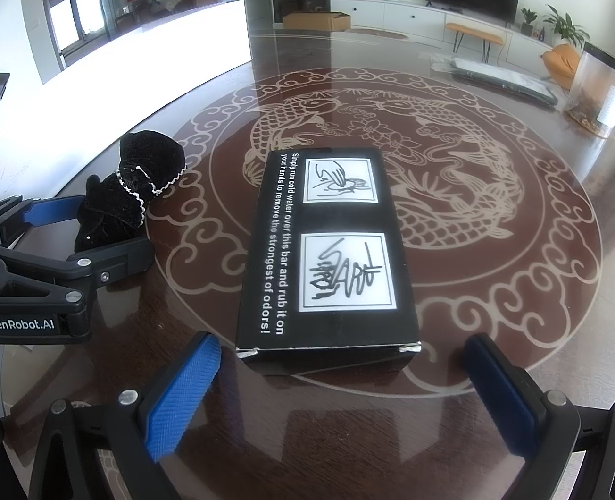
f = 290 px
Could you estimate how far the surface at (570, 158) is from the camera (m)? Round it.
0.18
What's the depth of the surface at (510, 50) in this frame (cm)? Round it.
153
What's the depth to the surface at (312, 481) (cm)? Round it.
8
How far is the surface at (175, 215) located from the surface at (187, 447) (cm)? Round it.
13
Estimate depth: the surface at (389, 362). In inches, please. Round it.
4
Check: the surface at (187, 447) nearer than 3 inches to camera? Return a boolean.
false
